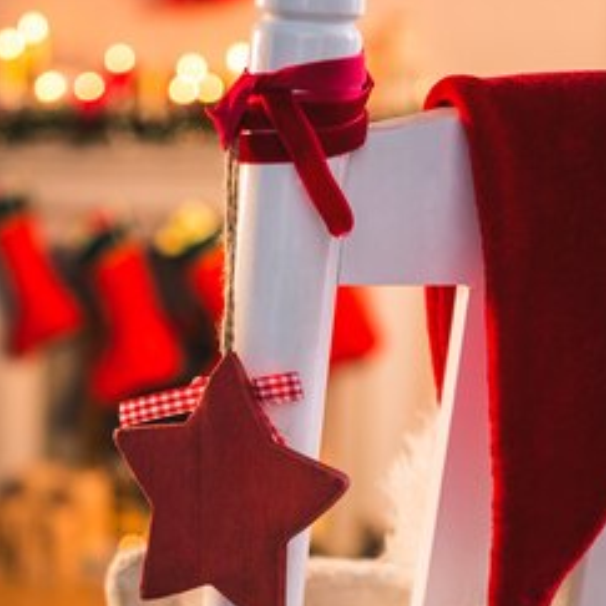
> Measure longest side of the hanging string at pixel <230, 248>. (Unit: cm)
9.5 cm
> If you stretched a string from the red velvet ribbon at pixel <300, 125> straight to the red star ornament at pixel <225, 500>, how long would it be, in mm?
181 mm
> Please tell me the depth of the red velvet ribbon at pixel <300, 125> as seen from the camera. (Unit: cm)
88.1 cm
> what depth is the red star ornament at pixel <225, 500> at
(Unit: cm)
94.9 cm
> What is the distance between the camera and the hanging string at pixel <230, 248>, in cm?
94.5 cm
